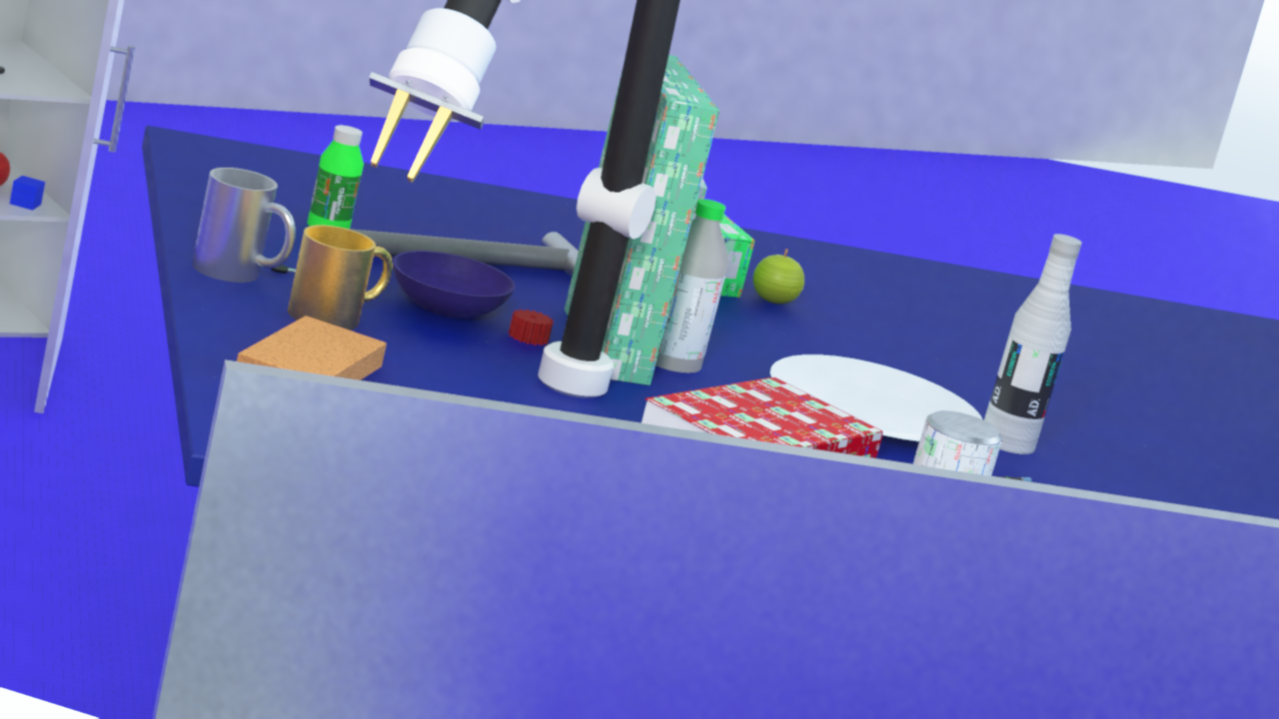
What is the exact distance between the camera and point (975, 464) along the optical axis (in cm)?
270.5

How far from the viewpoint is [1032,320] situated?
117.98 inches

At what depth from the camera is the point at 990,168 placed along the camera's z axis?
761.5cm

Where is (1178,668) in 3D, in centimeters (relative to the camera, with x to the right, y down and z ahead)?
(47.9, 27.5, 256.2)

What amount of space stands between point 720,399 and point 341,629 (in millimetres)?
606

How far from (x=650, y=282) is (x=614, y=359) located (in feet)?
0.296

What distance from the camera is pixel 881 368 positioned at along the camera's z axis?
10.339ft

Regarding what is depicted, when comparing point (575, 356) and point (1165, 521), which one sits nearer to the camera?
point (1165, 521)

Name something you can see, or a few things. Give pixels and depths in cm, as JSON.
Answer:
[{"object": "mug", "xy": [336, 276], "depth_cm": 287.1}, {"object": "box", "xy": [318, 351], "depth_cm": 274.7}]

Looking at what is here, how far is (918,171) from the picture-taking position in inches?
291.02

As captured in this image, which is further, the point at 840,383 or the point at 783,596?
the point at 840,383

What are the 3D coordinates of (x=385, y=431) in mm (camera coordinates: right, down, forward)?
(-205, 59, 2331)

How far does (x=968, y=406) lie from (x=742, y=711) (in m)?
0.706

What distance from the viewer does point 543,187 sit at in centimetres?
640.6

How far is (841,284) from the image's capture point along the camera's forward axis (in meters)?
3.486

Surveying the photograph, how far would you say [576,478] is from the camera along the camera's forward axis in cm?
237.9

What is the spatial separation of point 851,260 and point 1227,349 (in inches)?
19.16

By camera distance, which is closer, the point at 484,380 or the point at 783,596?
the point at 783,596
